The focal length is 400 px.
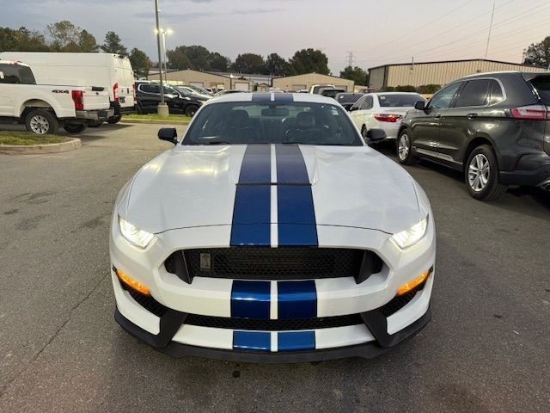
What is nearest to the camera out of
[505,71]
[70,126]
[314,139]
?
[314,139]

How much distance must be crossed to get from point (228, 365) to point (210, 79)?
7818cm

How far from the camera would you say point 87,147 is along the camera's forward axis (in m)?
10.0

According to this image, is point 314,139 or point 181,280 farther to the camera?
point 314,139

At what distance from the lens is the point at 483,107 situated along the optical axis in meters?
5.66

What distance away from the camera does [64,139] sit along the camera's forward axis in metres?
9.72

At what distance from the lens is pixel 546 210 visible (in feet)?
17.8

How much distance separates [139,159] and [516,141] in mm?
6906

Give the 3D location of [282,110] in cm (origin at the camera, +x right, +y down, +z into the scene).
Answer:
(7, -91, 380)

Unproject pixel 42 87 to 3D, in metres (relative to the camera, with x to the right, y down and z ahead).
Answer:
(-6.22, -3.18, 10.75)

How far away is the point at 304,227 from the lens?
1997 millimetres

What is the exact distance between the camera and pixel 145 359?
7.56ft

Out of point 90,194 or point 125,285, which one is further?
point 90,194

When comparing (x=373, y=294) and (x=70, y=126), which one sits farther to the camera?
(x=70, y=126)

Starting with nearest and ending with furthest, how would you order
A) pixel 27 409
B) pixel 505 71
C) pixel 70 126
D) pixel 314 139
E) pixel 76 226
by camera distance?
pixel 27 409
pixel 314 139
pixel 76 226
pixel 505 71
pixel 70 126

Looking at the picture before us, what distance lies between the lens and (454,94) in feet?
21.8

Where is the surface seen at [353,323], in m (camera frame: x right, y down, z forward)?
(0.39, 0.58, 2.00)

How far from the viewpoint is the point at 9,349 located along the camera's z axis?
2.35 meters

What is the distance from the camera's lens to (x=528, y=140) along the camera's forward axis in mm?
4836

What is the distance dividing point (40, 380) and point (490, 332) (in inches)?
105

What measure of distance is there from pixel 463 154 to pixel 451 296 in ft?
12.2

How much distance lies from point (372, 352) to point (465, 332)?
97 centimetres

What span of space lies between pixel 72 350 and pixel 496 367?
8.02ft
